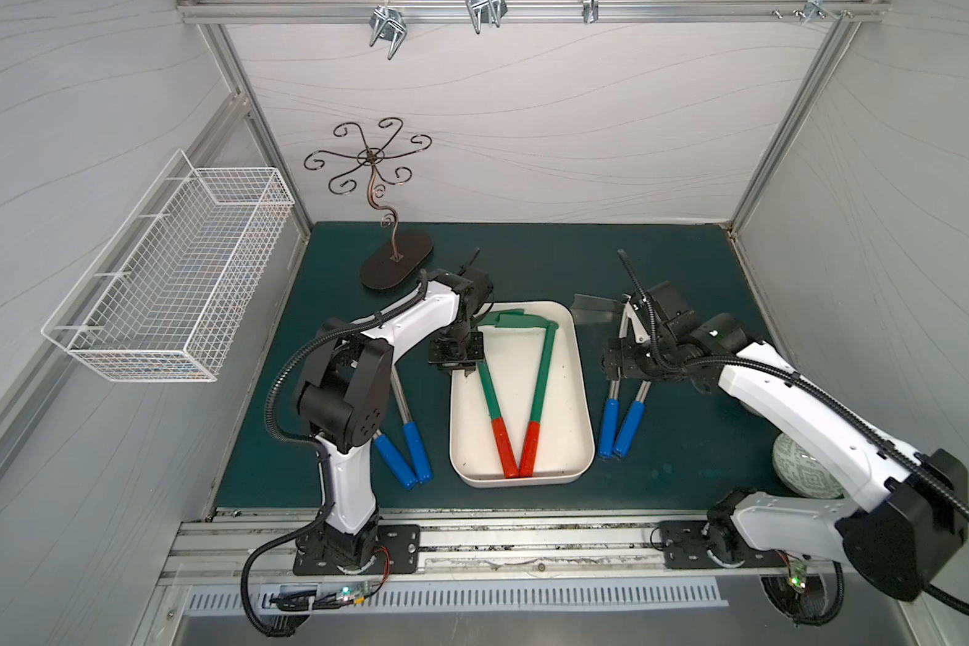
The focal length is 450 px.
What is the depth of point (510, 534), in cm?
77.2
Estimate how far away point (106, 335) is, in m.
0.60
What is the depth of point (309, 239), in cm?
122.0
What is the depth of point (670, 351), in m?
0.60
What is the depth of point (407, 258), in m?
1.15
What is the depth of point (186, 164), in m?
0.77
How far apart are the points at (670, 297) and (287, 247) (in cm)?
101.4
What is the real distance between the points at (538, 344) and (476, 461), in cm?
28.0
